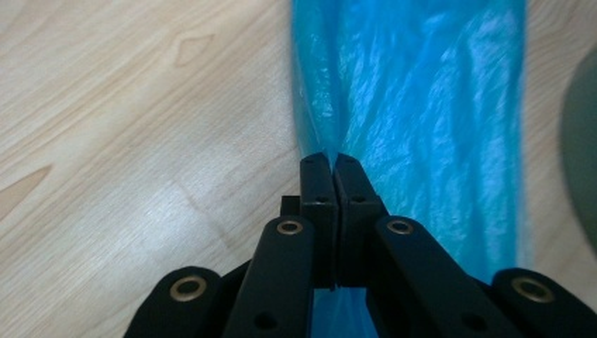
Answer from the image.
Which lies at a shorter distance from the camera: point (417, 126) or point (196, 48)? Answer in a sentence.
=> It's point (417, 126).
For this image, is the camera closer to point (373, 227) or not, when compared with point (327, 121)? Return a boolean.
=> true
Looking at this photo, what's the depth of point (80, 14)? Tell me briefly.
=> About 137 mm.
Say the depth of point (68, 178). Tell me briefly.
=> 117 mm.
